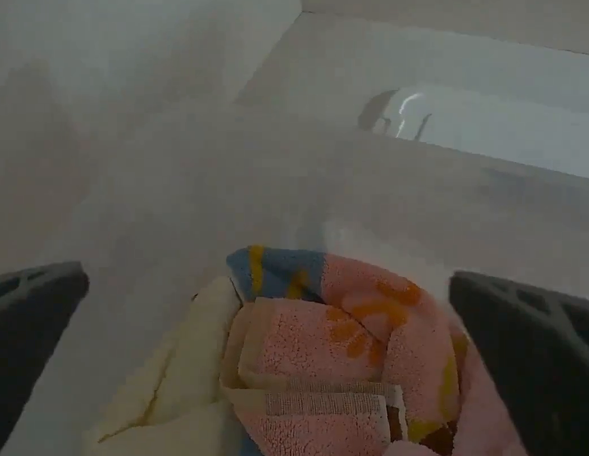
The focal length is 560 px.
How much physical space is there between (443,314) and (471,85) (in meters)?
0.371

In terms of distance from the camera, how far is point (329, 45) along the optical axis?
0.817 metres

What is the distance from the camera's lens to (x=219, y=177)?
18.80 inches

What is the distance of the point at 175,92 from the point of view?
0.638 metres

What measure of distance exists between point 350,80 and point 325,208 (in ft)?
1.167

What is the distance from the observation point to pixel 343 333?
473 mm

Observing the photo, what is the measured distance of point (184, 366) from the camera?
0.474 meters

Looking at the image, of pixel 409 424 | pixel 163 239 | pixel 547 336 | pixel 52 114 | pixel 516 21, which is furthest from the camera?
pixel 516 21

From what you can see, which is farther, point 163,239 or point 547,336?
point 163,239

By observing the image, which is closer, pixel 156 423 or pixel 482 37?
pixel 156 423

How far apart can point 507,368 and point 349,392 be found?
361mm

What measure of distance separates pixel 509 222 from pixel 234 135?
214mm

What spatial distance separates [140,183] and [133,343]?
17.5cm

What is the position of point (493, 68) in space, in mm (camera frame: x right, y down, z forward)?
(279, -213, 739)

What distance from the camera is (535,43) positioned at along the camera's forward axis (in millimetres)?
753

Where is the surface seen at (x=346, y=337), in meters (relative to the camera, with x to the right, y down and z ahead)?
(0.044, 0.091, 0.472)

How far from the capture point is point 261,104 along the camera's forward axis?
76.0cm

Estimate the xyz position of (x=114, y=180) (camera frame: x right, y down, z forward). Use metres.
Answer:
(-0.136, -0.033, 0.415)

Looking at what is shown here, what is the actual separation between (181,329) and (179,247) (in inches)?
3.35

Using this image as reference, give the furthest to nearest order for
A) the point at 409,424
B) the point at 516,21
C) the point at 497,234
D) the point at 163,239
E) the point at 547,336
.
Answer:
1. the point at 516,21
2. the point at 163,239
3. the point at 409,424
4. the point at 497,234
5. the point at 547,336

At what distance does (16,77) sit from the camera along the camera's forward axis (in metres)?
0.430

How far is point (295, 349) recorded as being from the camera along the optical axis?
46.1cm

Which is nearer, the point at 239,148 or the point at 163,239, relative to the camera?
the point at 239,148
